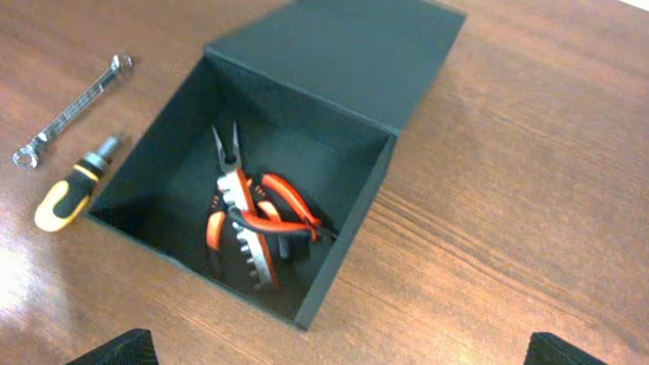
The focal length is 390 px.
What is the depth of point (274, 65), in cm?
35.3
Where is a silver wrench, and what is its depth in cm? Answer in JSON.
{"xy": [26, 157], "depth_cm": 41.0}
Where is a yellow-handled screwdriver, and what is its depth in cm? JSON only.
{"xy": [67, 196], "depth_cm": 36.8}
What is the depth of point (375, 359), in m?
0.350
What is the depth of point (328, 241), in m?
0.381
